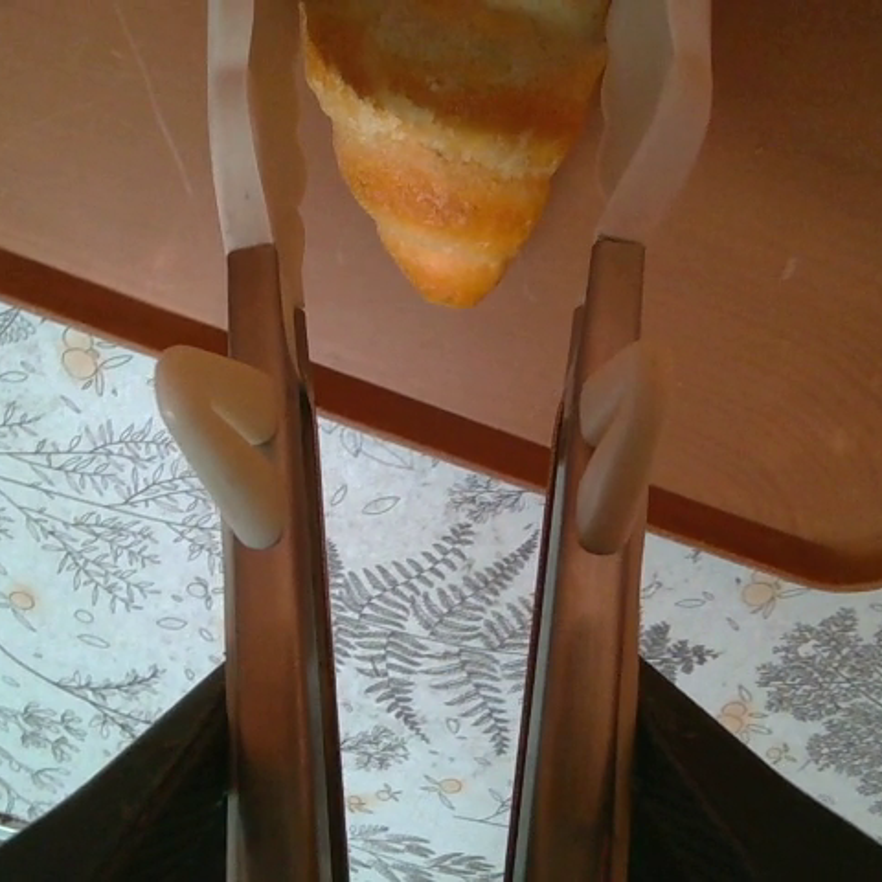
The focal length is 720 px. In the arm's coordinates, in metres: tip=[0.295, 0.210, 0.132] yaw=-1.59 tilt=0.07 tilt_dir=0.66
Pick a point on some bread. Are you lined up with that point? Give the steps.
Bread: pixel (456, 101)
Where the gripper would land: (440, 391)
Error right in the picture ≈ 0.004 m
Error up in the picture ≈ 0.073 m
Picture right, in the arm's axes = (cos(yaw), sin(yaw)) = (cos(-1.59), sin(-1.59)) = (-0.019, -1.000)
Picture up, in the arm's axes = (-sin(yaw), cos(yaw)) = (1.000, -0.019)
Move = error right * picture right + error up * picture up = 0.004 * (-0.019, -1.000) + 0.073 * (1.000, -0.019) = (0.073, -0.005) m
Target = tip + move = (0.295, 0.210) + (0.073, -0.005) = (0.368, 0.205) m
Distance to move = sqrt(0.073^2 + (-0.005)^2) = 0.073 m
Lined up (within 0.02 m)? 0.073 >= 0.02, so no
